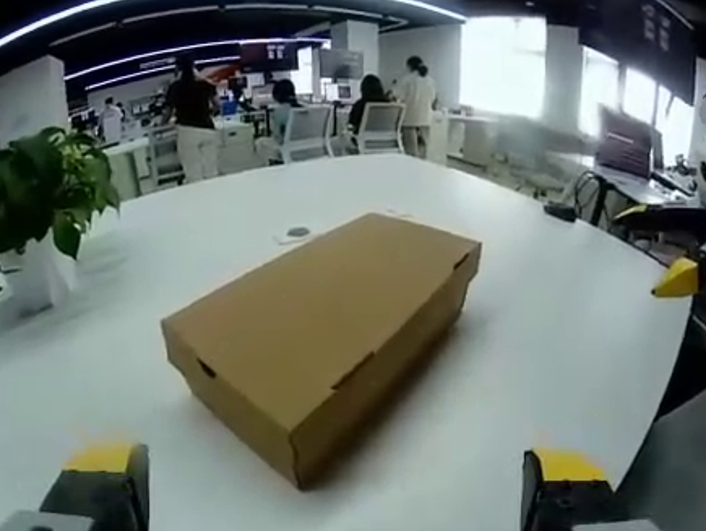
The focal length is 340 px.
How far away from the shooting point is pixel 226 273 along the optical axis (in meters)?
0.494

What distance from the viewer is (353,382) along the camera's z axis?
0.699 feet

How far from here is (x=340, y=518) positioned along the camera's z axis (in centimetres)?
19.4

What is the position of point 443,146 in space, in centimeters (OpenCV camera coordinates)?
(113.1, -148.0, 397.9)

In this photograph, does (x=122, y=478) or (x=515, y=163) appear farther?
(x=515, y=163)

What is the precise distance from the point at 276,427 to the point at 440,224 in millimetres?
563

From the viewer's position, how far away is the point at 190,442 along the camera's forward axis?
242 mm

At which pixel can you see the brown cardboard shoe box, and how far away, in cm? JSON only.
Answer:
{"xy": [325, 336], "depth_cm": 23.8}

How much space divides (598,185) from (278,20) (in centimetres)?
601.7

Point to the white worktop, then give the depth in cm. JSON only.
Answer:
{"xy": [533, 341], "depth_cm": 36.3}

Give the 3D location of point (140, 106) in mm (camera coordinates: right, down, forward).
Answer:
(-3830, -3032, 4915)

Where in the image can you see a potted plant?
(30,211)

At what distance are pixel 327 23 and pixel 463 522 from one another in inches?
269.55

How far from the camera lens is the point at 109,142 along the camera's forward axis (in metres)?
3.922

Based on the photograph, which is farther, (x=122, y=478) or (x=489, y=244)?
(x=489, y=244)

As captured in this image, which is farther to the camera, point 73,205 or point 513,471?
point 73,205

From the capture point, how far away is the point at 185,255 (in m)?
0.550

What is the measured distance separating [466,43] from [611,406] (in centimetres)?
560.4

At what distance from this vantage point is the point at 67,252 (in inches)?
13.93

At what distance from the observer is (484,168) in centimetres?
428.3
